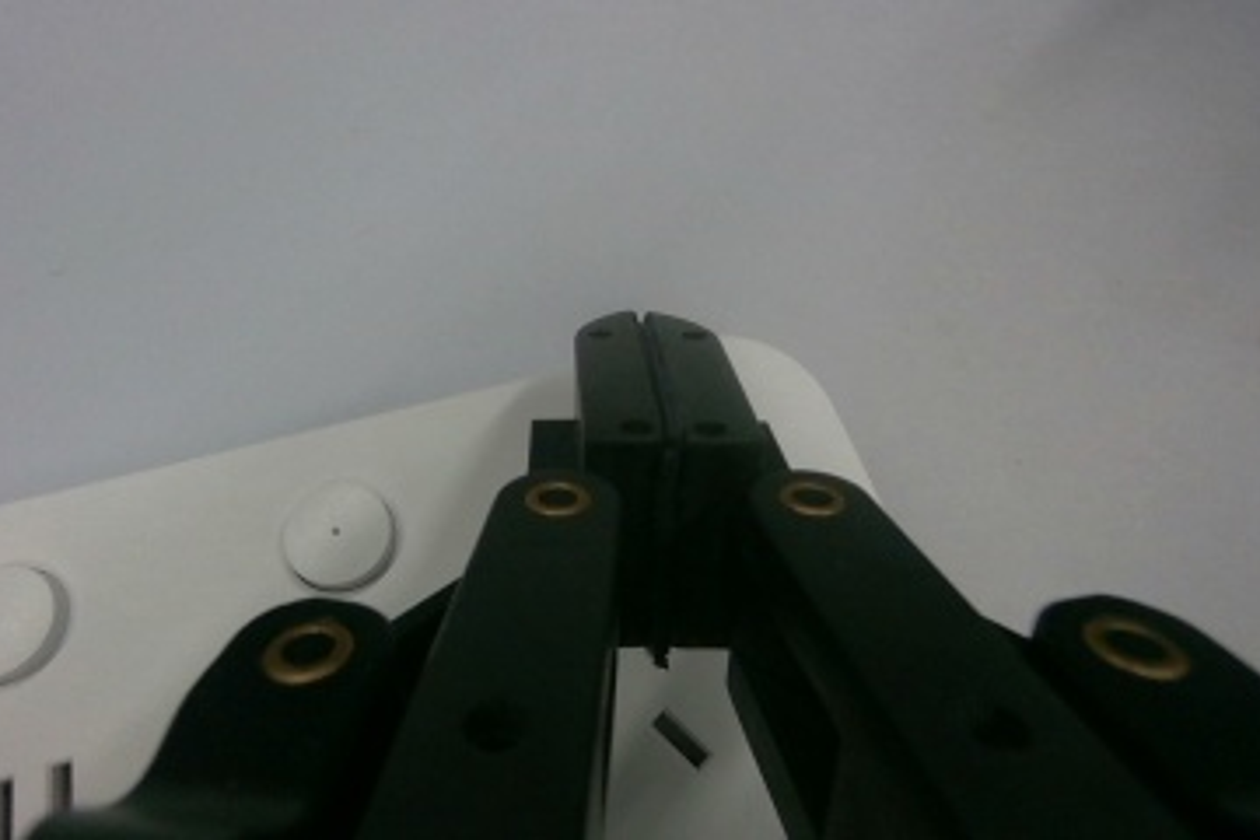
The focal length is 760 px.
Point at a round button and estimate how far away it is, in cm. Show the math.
Location: (1, 617)
Opposite edges: (0, 568), (0, 684)
Span in the image = 684 - 568 = 116 px
Real span ~ 1.4 cm
Distance from the camera = focal length * real span / span in the image = 760 * 1.4 / 116 = 9.2 cm
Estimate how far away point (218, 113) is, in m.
0.174
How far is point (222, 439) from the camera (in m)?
0.139
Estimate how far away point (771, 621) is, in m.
0.071
